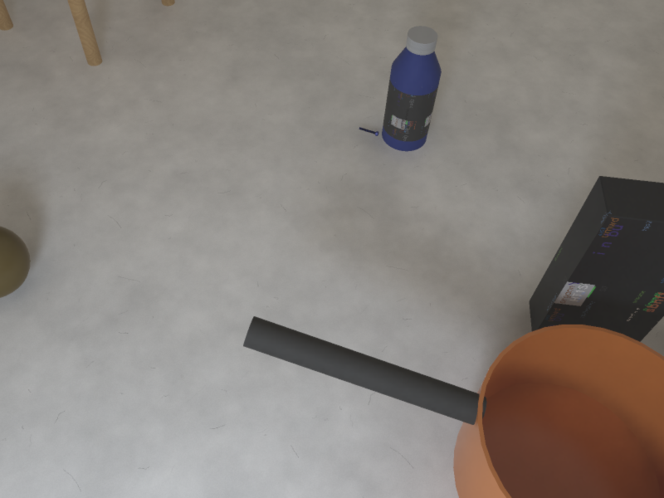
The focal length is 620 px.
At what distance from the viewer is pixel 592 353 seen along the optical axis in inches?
19.41

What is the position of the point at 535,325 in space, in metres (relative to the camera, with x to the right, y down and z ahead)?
(0.185, 0.070, 0.566)

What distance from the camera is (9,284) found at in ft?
1.782

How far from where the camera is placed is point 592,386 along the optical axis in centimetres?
52.4

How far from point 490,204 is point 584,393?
0.728ft

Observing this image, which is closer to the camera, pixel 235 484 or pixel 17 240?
pixel 235 484

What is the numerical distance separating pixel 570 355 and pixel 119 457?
1.205 feet

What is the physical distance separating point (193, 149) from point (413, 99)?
248 millimetres

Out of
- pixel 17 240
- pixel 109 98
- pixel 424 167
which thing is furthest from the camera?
pixel 109 98

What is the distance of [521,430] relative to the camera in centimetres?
51.5

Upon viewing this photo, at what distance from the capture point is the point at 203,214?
0.642m

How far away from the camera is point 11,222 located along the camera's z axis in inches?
24.60

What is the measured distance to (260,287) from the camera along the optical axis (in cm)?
59.2

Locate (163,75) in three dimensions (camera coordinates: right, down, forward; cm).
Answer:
(-20.9, -21.5, 77.2)

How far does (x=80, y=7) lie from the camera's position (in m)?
0.714

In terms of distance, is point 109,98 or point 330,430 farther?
point 109,98

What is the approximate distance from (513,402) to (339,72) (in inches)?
18.21
